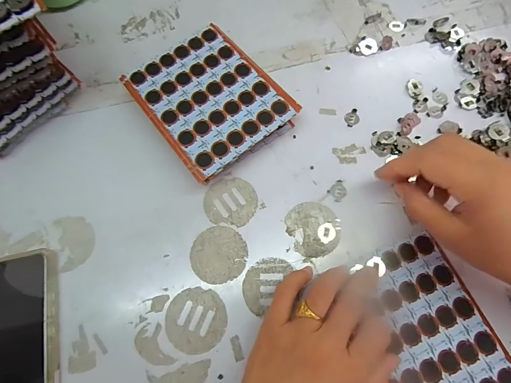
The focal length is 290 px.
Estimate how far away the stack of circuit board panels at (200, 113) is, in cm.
30.9
